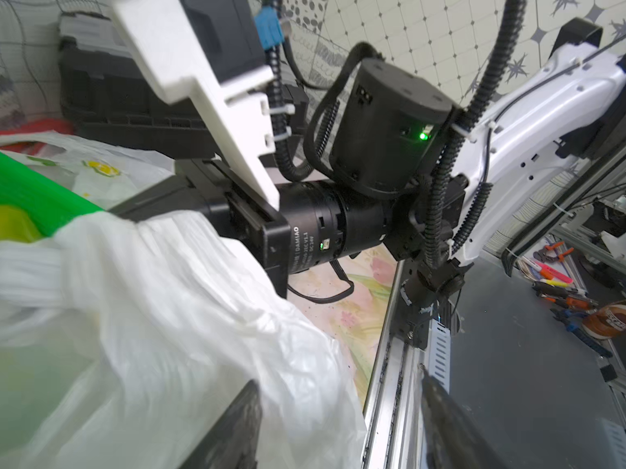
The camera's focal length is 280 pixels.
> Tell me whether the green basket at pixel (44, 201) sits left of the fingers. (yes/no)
Yes.
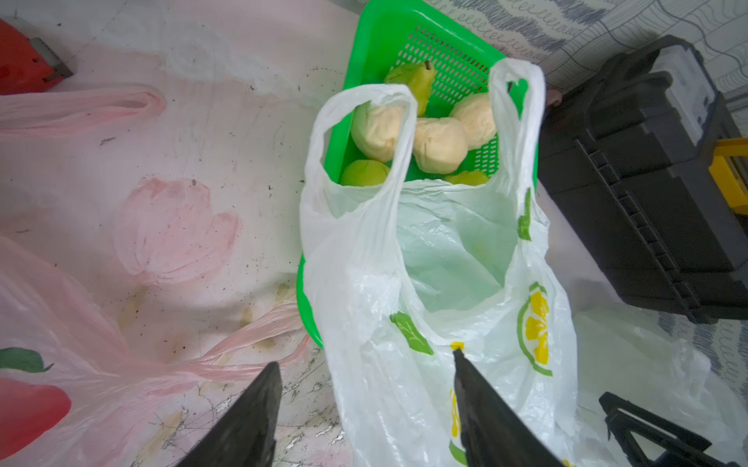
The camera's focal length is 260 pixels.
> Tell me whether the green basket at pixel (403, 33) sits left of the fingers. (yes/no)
No.
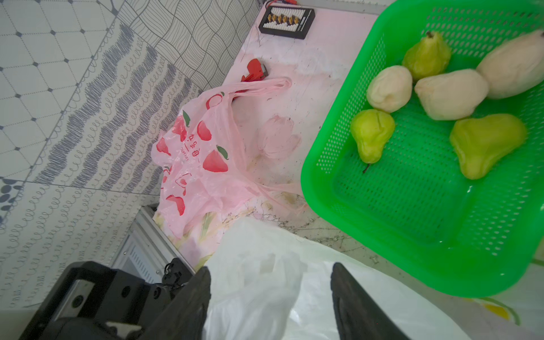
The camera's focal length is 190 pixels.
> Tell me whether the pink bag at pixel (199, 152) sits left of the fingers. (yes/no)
Yes.
